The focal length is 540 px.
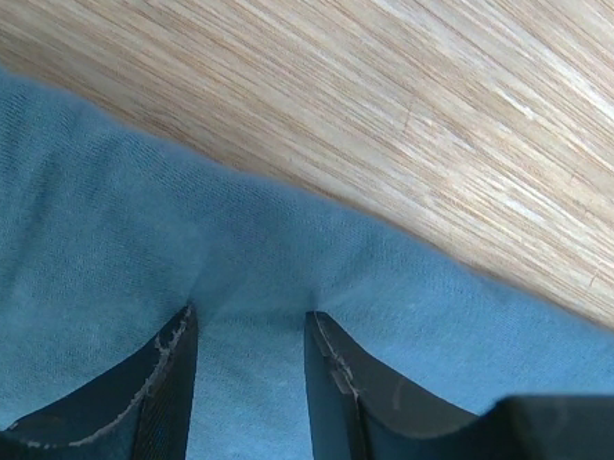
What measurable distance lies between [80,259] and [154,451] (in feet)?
0.215

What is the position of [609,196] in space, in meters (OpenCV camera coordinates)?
(0.090, -0.010, 0.169)

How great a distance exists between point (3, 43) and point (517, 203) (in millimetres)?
142

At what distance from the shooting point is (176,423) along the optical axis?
0.342 feet

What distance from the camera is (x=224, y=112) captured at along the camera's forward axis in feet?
0.447

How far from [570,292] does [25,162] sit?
0.532 feet

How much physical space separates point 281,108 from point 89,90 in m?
0.047

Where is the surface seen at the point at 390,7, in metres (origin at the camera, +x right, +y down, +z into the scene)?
(0.020, -0.055, 0.138)

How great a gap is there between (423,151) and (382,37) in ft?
0.105

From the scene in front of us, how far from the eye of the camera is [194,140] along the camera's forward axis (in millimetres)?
136

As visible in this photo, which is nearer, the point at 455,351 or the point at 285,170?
the point at 285,170

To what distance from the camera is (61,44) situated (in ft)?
0.403

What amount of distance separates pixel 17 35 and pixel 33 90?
0.016 meters

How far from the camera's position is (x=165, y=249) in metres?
0.135

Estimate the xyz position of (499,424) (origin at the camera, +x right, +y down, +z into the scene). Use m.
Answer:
(0.014, 0.014, 0.039)

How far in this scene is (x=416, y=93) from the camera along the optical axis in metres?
0.146

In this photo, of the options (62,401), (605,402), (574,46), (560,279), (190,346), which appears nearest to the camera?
(605,402)

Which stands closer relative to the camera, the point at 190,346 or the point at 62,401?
the point at 62,401

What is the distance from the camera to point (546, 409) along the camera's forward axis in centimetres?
3.5

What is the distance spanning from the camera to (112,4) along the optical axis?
123 millimetres

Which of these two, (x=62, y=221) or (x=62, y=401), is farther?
(x=62, y=221)

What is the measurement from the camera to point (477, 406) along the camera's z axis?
0.585ft

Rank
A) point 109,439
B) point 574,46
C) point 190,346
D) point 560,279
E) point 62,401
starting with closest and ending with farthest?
1. point 109,439
2. point 62,401
3. point 190,346
4. point 574,46
5. point 560,279
